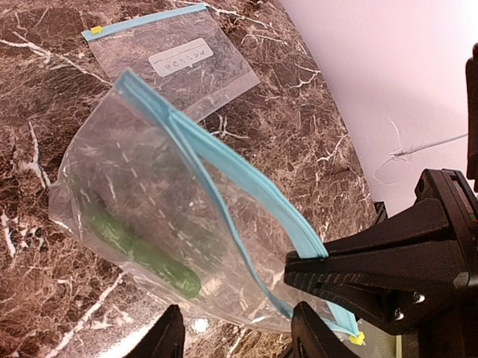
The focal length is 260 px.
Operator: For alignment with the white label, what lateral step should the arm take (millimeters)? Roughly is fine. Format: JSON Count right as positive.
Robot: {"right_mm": -76}
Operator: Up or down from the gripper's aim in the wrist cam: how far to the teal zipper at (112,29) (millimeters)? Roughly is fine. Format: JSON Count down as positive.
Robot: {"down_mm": -156}
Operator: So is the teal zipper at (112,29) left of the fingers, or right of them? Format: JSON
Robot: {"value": "left"}
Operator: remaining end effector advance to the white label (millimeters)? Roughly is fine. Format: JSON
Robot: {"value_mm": 302}
